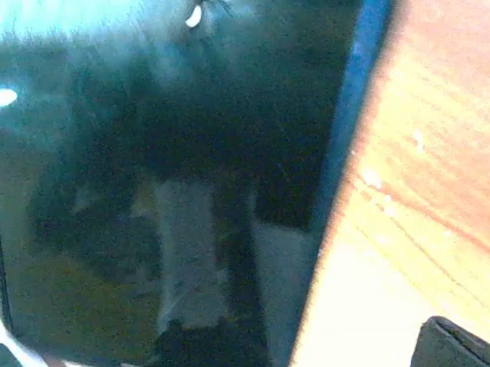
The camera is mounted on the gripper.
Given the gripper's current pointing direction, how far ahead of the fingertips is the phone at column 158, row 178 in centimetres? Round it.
1cm
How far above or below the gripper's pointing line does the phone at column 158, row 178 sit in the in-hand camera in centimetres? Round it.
up: 3cm
